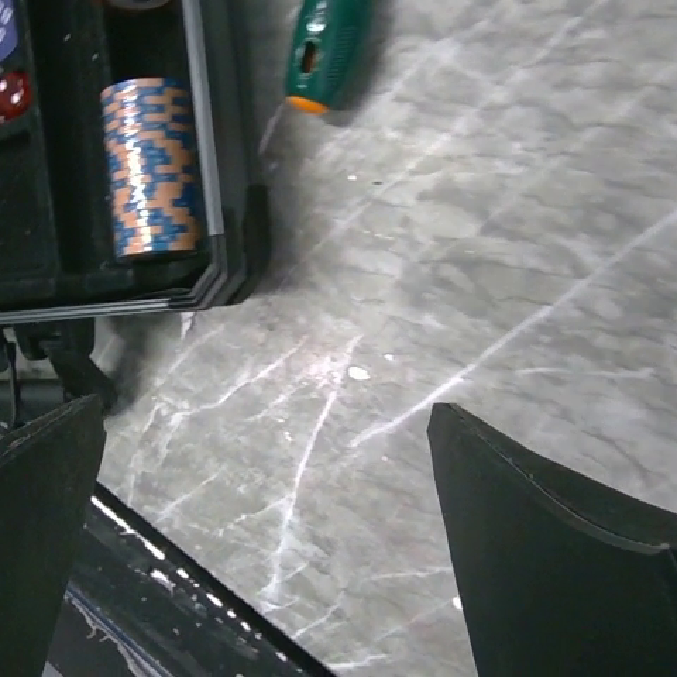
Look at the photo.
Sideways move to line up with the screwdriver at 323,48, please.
right: 1.8 cm
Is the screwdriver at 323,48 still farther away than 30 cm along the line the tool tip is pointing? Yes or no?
no
